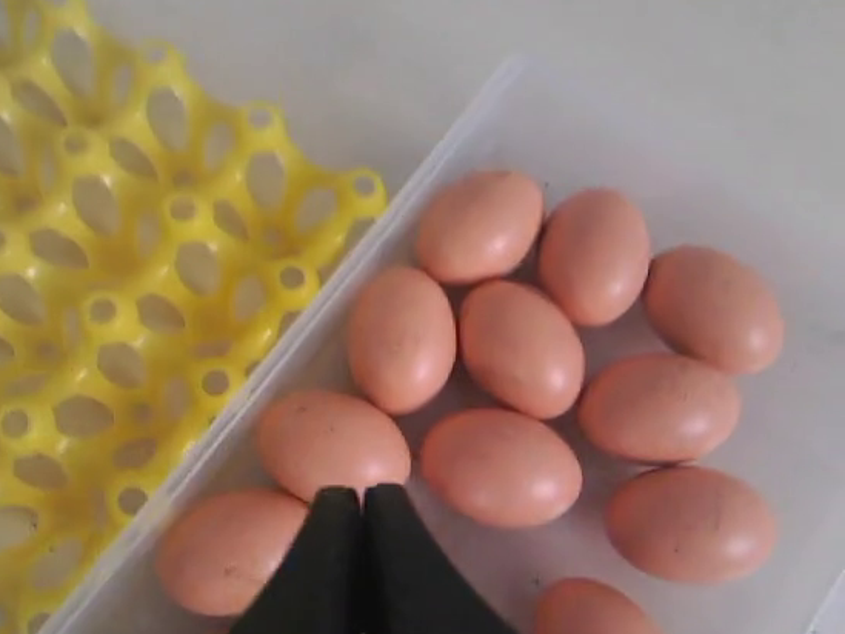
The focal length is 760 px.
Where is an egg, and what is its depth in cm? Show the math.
Pixel: (524, 347)
Opposite edges: (464, 305), (579, 392)
Size in the image = sqrt((579 - 464)^2 + (392 - 305)^2) = 144 px
Actual size ≈ 5.4 cm
Depth = focal length * actual size / size in the image = 760 * 5.4 / 144 = 28.5 cm
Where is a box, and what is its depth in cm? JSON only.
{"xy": [801, 439], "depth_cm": 32.3}
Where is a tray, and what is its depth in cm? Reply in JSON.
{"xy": [59, 300], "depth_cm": 28.9}
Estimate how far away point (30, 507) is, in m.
0.284
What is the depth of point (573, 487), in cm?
27.5
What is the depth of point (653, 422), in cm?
27.5
